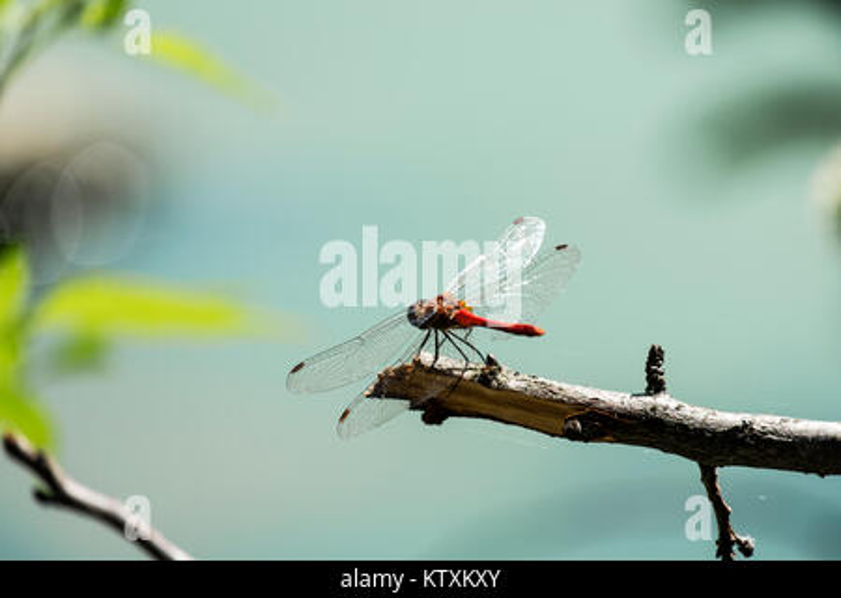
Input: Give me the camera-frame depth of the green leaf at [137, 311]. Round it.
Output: About 0.28 m.
